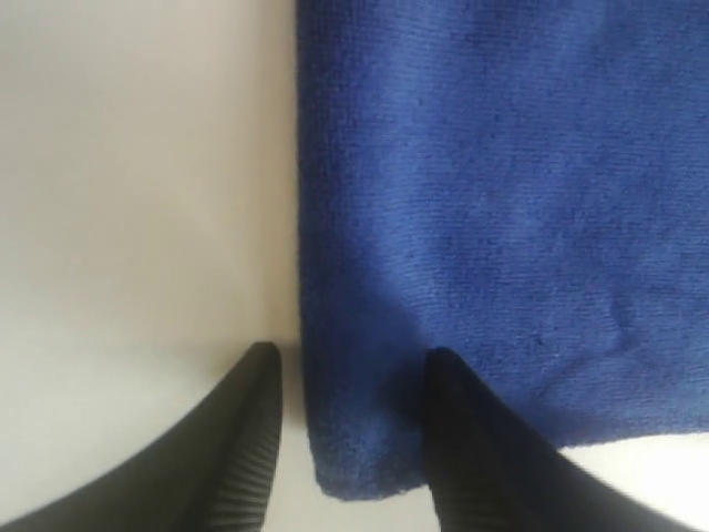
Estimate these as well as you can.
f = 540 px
The along-axis distance from the fingertips to the blue towel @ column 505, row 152 works out to 0.028 m.
To grasp the blue towel, the jaws have to slide right.
The tool-frame vertical offset from the gripper line to the blue towel comes out to 0.046 m up.
